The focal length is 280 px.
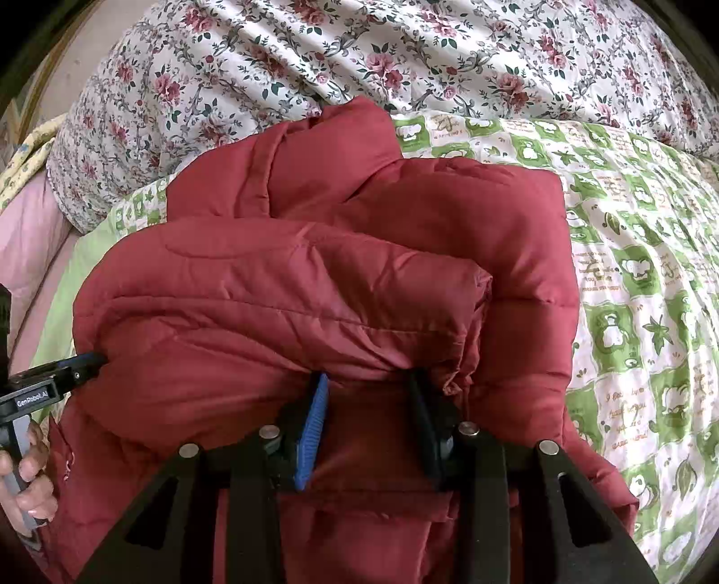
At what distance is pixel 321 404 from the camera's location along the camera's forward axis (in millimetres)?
99

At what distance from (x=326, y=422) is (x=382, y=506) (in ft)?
0.13

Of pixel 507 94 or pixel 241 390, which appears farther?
pixel 507 94

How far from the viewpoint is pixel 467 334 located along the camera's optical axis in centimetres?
9.5

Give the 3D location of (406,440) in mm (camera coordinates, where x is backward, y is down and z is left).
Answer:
(-91, 48, -15)

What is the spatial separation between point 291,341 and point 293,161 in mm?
169

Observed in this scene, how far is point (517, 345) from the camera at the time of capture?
0.295 feet

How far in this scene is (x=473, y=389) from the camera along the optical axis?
0.306 ft

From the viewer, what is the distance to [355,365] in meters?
0.11

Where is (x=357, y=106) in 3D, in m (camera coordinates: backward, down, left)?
(-0.200, -0.180, 0.006)

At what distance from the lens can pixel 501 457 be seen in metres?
0.06

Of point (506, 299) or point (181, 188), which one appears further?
point (181, 188)

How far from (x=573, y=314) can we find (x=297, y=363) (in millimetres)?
120

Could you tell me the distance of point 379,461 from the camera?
0.286ft

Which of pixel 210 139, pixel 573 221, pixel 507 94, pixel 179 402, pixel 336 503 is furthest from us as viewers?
pixel 210 139

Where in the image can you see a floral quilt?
[405,59]

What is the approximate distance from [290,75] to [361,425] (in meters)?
0.35

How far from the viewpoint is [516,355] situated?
0.291ft

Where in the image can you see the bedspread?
[638, 315]
